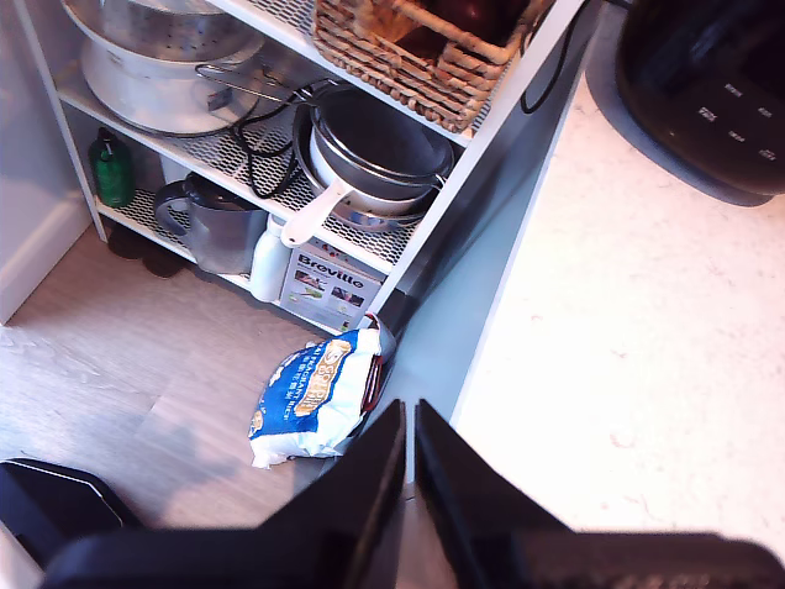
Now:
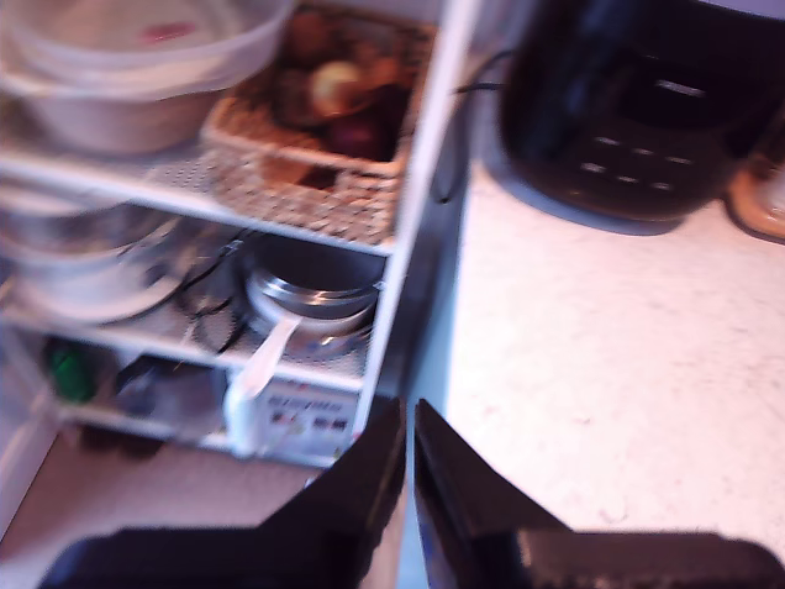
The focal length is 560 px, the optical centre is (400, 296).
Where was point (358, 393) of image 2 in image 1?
[385, 277]
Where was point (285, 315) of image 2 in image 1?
[337, 180]
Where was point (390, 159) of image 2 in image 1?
[501, 45]
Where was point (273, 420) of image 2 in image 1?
[297, 277]
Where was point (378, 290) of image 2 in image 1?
[439, 182]
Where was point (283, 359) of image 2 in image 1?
[324, 222]
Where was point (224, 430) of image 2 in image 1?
[247, 272]
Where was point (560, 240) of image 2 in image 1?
[646, 180]
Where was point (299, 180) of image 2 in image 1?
[398, 41]
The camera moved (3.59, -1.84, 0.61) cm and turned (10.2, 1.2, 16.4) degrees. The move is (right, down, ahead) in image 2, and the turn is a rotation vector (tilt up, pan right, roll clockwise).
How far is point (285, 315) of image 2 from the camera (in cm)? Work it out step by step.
In image 1: (337, 180)
Lens distortion: small
Corrected for the turn = (337, 180) rotated by (-10.2, -1.2, -16.4) degrees = (311, 303)
Disparity in x = 311 - 285 = 26 px
Pixels from centre = 311 - 400 = -89 px
Depth = (focal length · move right - pixels from centre · move ahead) / disparity = (560 · 3.59 - (-89) · 0.61) / 26 = (2010.4 - (-54.29)) / 26 = 2064.69 / 26 = 79.4 cm
